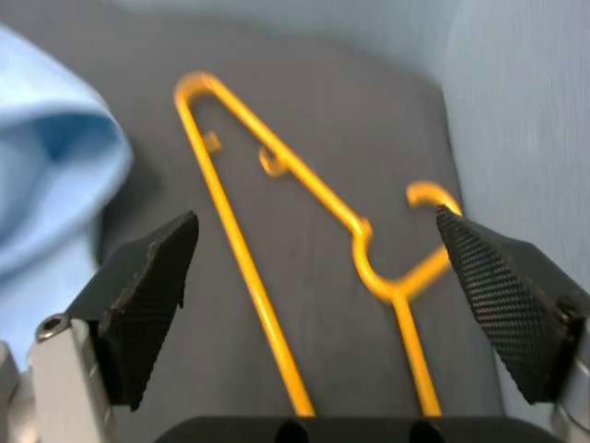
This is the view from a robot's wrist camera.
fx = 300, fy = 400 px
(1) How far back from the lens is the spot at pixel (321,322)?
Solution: About 23.8 cm.
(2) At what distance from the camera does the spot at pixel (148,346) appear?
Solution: About 8.5 cm.
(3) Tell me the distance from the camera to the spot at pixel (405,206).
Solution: About 30.6 cm.
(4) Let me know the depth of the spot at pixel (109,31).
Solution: About 35.5 cm.
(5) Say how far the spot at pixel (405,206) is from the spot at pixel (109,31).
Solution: About 37.4 cm.
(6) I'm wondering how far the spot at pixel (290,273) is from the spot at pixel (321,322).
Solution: About 3.9 cm.
